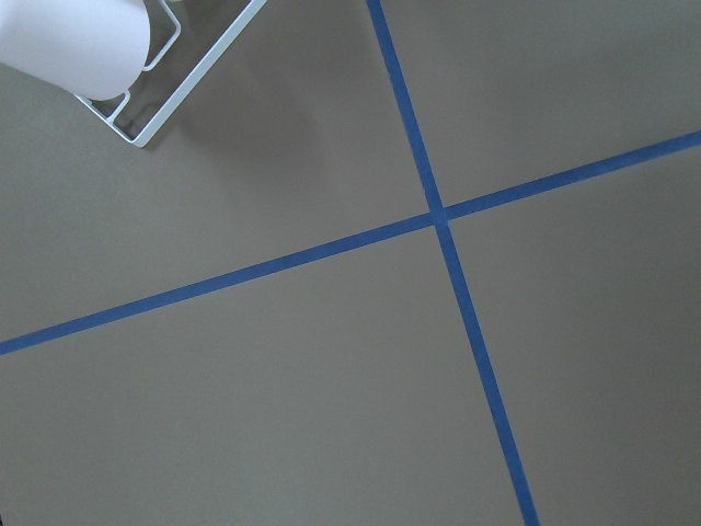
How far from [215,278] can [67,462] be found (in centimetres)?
18.7

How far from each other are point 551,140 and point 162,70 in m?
0.298

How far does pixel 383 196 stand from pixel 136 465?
0.279m

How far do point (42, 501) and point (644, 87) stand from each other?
55.0 cm

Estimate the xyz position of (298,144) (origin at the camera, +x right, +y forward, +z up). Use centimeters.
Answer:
(-4.0, 38.5, 9.2)

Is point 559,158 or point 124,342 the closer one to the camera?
point 559,158

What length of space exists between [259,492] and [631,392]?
0.277 m

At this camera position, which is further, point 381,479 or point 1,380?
point 1,380

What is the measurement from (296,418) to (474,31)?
314 millimetres

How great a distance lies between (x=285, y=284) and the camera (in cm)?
38.3

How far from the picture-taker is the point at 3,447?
1.324ft

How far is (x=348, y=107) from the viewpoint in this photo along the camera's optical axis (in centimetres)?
38.2

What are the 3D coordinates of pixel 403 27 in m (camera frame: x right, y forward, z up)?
(0.039, 0.379, 0.177)

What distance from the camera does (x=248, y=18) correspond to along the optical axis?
389 mm

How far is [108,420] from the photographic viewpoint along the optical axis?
395mm

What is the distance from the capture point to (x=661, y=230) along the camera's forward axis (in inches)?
13.99

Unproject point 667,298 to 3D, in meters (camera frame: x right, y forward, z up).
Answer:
(0.220, 0.354, -0.023)

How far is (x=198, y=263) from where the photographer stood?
0.391 meters

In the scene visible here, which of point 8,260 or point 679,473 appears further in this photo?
point 8,260

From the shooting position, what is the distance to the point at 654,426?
1.155 feet

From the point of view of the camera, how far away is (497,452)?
1.190 feet
